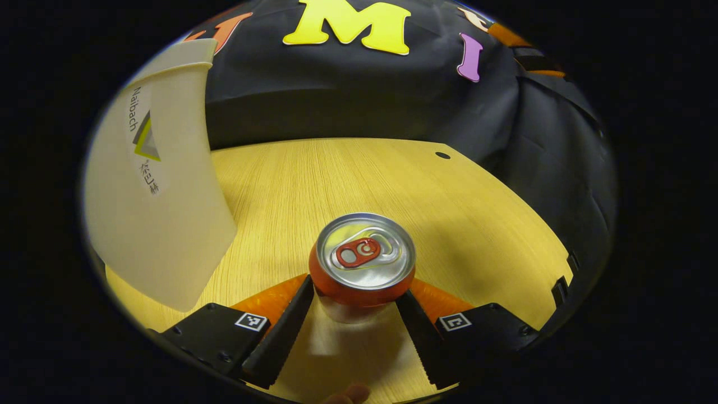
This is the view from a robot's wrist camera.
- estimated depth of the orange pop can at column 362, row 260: 3.4 inches
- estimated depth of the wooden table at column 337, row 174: 13.5 inches
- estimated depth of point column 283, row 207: 9.9 inches
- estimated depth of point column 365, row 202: 11.3 inches
